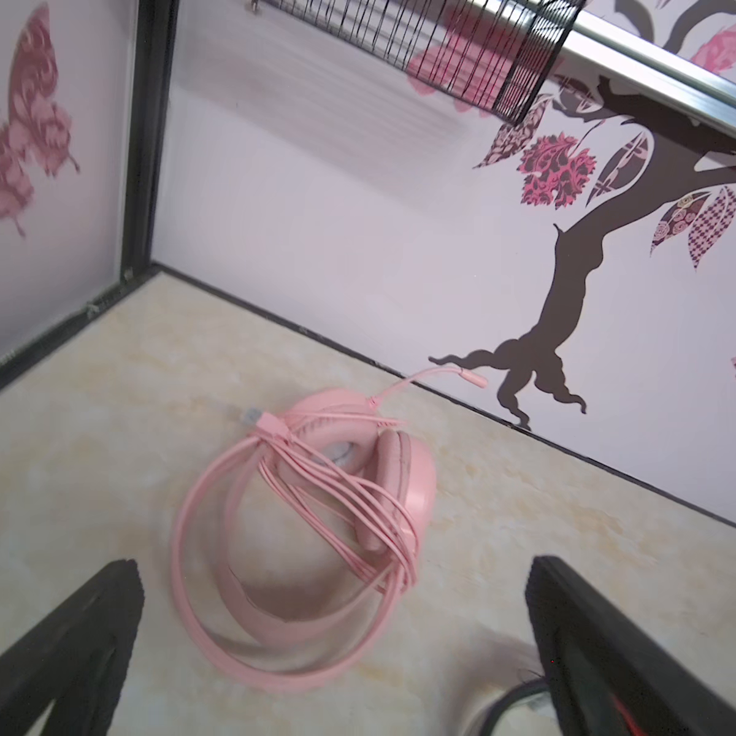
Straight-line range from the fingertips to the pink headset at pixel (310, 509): 299 mm.
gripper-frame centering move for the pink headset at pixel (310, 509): Left by 16 mm, down by 205 mm.
